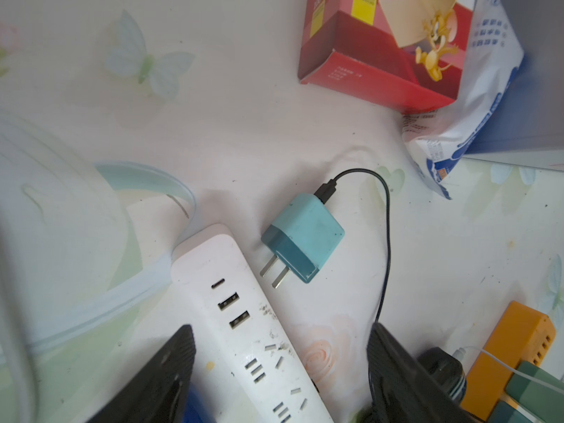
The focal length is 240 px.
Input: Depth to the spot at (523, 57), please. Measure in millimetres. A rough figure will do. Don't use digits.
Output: one hundred sixty-two millimetres
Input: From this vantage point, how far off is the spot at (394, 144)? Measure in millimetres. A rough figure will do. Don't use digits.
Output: two hundred five millimetres
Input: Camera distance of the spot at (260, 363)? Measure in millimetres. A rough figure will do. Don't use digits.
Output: one hundred fifty-nine millimetres
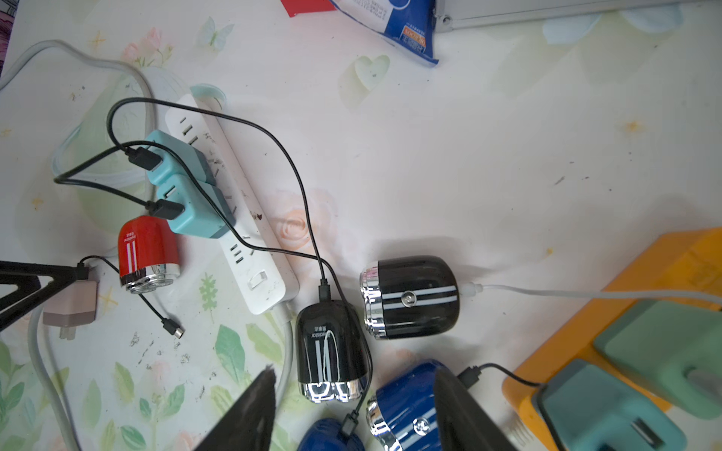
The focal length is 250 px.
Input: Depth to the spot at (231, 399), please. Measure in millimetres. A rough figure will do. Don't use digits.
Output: two hundred forty-four millimetres
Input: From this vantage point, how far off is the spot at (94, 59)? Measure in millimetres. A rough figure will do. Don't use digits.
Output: three hundred forty-two millimetres
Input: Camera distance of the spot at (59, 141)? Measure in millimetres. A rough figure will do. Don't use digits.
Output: three hundred forty-six millimetres
